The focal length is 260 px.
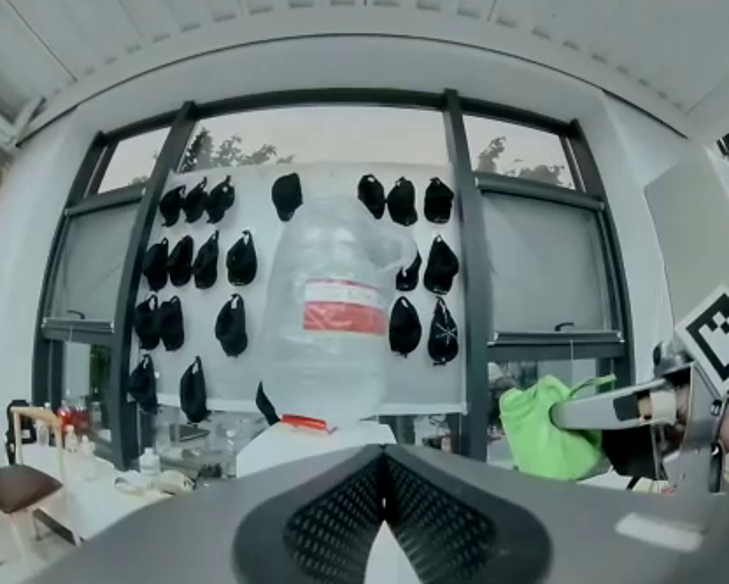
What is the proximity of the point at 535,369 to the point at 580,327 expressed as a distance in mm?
322

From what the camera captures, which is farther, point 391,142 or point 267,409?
point 391,142

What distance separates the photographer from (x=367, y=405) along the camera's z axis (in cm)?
50.3

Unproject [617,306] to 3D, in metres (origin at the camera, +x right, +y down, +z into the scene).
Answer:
(1.335, 0.049, 1.058)

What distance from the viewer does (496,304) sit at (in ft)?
3.596

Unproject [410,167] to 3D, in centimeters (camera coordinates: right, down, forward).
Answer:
(23.9, -66.1, 132.6)

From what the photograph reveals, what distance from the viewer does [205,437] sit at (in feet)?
3.548

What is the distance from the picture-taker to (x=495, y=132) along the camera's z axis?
1.443 metres

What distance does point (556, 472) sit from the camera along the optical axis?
16.4cm

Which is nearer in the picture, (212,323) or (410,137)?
(212,323)

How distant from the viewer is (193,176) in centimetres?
136.7

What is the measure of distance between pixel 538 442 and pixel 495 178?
4.509ft

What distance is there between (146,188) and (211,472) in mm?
1513

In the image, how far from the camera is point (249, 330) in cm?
115.2

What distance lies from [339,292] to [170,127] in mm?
2053

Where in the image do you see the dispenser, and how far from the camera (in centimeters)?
[304, 414], 46.4 centimeters

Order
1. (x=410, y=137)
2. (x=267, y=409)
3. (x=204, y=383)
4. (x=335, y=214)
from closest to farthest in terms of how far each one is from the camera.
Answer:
(x=335, y=214), (x=267, y=409), (x=204, y=383), (x=410, y=137)

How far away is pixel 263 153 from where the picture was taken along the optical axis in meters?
1.424
